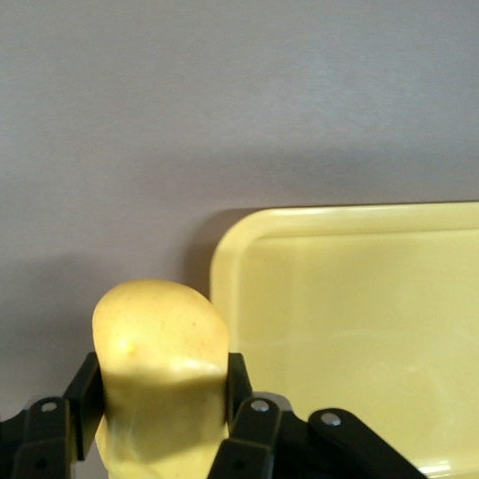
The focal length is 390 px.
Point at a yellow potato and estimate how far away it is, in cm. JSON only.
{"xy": [161, 336], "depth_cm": 12.5}
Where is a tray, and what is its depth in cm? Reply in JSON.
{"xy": [362, 309], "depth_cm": 26.0}
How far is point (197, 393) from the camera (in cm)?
12.7
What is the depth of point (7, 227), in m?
0.22
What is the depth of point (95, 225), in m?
0.22
